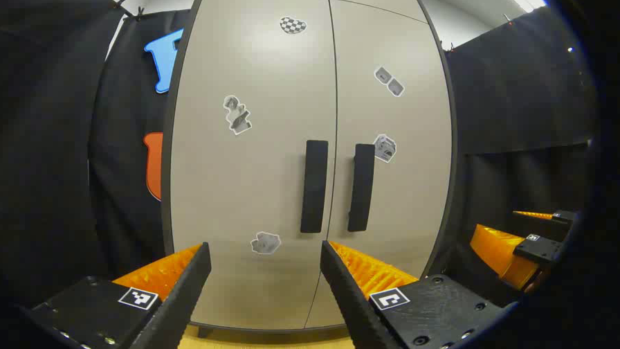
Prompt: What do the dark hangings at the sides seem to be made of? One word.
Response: Fabric

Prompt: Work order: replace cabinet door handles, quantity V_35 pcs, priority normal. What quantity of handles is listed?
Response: V_35 pcs

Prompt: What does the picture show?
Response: A gripper with orange fingers faces a pale two-door cabinet with dark handles and stickers, with black fabric hanging on both sides.

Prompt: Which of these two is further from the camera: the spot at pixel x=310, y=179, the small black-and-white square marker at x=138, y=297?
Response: spot at pixel x=310, y=179

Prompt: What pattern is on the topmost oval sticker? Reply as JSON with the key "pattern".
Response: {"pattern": "checkered"}

